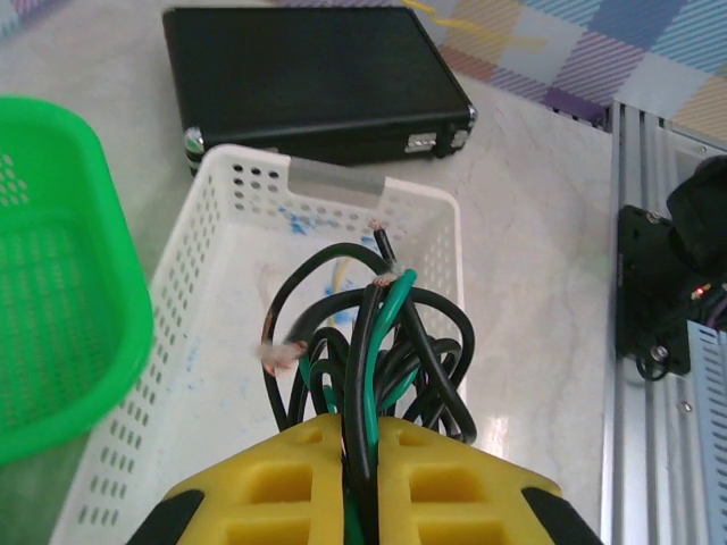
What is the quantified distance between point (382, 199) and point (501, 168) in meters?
0.218

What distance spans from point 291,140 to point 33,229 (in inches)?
9.29

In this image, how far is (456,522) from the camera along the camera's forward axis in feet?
0.193

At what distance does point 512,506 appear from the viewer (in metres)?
0.059

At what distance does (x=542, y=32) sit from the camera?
608 mm

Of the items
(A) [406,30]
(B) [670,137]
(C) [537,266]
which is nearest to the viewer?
(C) [537,266]

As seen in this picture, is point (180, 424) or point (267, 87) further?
point (267, 87)

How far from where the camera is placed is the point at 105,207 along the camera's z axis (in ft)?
0.970

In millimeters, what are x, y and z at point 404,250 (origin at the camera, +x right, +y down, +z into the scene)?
(46, -22, 425)

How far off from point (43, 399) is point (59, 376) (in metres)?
0.018

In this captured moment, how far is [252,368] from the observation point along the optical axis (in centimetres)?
35.3

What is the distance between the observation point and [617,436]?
38.0 centimetres

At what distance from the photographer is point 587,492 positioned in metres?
0.352

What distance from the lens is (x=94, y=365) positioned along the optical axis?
0.332 metres

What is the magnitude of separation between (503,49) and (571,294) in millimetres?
396

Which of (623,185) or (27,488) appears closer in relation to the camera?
(27,488)

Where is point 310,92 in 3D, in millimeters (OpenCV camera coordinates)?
(-46, -179, 437)
